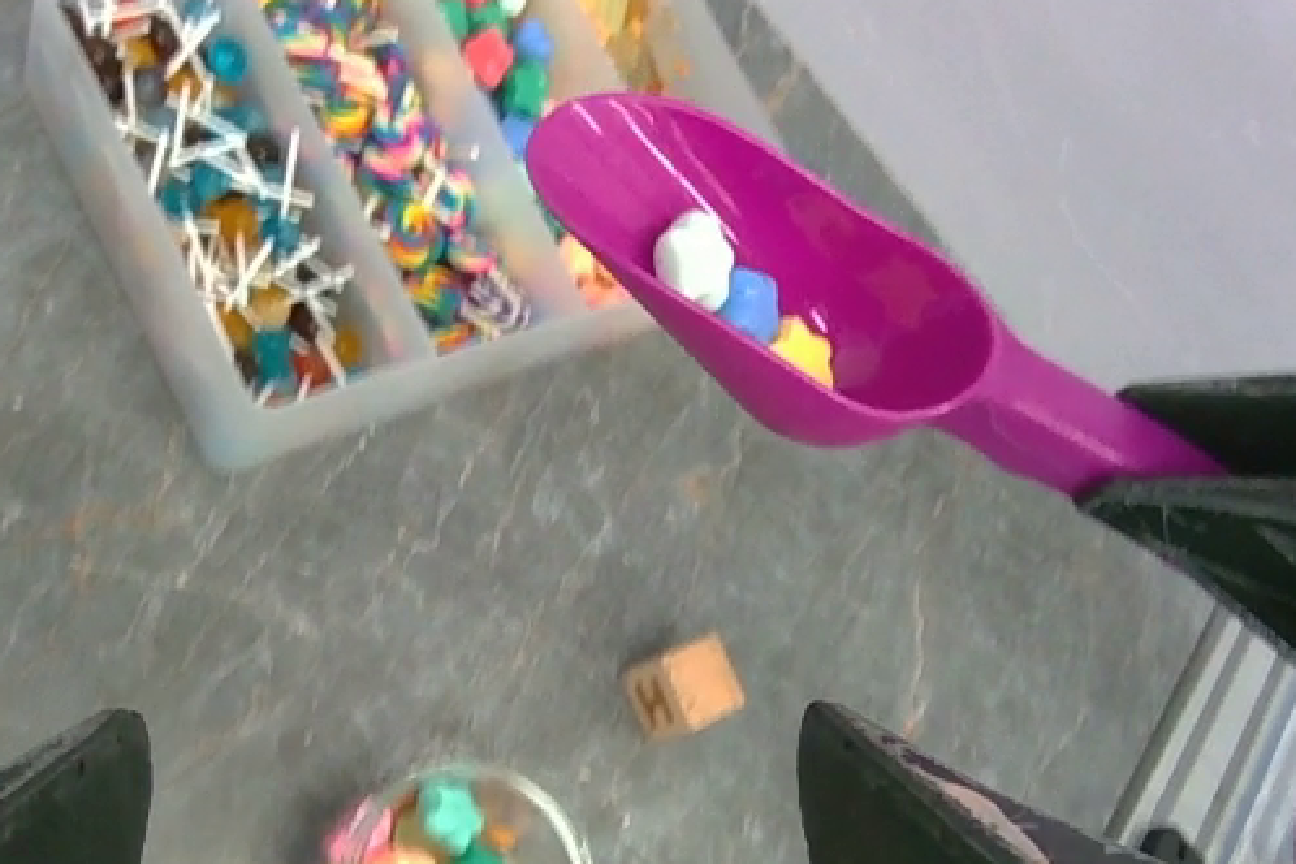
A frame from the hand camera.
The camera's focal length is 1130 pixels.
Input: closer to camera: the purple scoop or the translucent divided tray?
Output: The purple scoop is closer.
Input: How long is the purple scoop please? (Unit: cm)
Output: About 16.4 centimetres, I think.
